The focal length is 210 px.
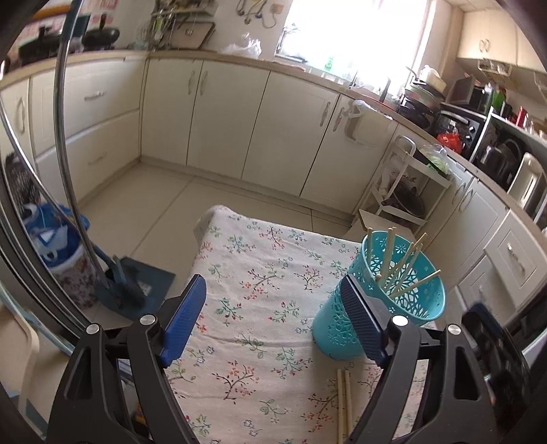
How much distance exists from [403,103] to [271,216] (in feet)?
4.472

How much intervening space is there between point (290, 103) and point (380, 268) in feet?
3.225

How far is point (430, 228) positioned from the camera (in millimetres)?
979

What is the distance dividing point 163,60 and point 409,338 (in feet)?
4.578

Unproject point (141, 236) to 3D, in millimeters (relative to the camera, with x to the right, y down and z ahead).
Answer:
(-600, 67, 826)

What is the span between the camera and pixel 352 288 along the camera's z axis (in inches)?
3.95

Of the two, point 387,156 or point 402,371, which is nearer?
point 402,371

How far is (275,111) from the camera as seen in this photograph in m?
0.998

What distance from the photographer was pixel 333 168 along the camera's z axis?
1155 millimetres

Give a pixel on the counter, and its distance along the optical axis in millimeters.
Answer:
[260, 273], 339 millimeters

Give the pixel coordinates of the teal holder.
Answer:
(403, 307)

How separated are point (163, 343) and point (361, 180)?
1.289m

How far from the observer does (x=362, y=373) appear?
0.234 metres

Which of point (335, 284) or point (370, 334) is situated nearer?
point (370, 334)

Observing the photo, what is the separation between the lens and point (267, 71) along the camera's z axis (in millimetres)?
863

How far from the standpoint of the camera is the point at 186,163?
123.3 cm

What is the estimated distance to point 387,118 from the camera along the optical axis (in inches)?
31.79

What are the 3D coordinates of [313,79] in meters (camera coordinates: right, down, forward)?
(0.208, -0.719, 0.866)

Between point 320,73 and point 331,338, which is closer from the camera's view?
point 331,338
